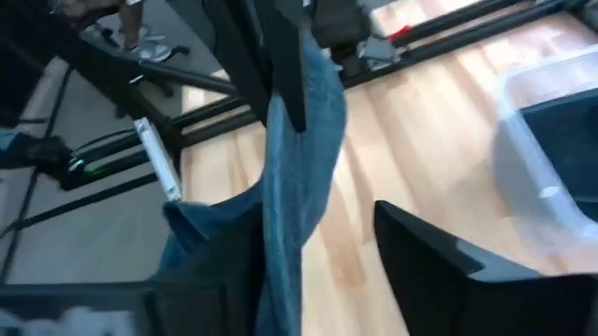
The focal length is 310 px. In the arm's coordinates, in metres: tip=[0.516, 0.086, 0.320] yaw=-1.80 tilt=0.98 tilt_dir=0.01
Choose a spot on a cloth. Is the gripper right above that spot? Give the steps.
Cloth: pixel (300, 157)
Going straight down, the gripper lands at: (392, 319)
Offset right in the image ≈ -0.009 m
Offset up in the image ≈ 0.026 m
Image right, in the arm's axes = (cos(yaw), sin(yaw)) = (cos(-1.80), sin(-1.80)) = (-0.227, -0.974)
Image up, in the arm's axes = (-sin(yaw), cos(yaw)) = (0.974, -0.227)
Move = offset right × image right + offset up × image up = -0.009 × (-0.227, -0.974) + 0.026 × (0.974, -0.227) = (0.027, 0.003) m
Target = tip + move = (0.516, 0.086) + (0.027, 0.003) = (0.543, 0.089) m
Distance to move = √(0.027² + 0.003²) = 0.027 m
Lined up (within 0.02 m)? 0.027 ≥ 0.02, so no
